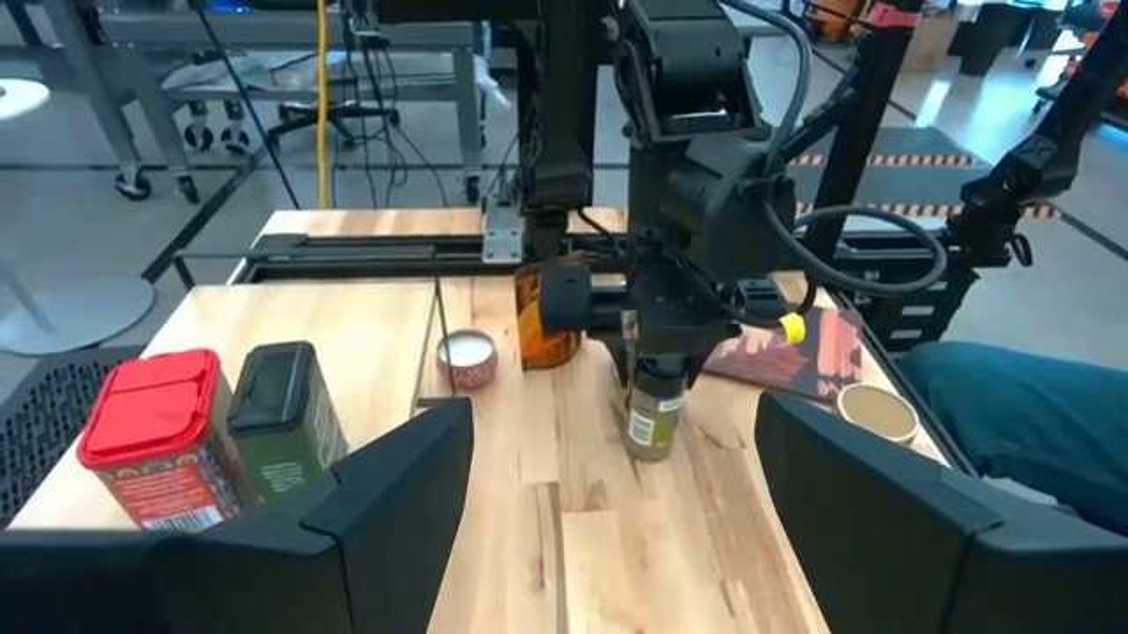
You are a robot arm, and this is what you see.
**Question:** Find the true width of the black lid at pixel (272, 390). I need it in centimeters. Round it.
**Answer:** 3 cm

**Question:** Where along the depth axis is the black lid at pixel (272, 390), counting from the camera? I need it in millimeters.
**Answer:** 264 mm

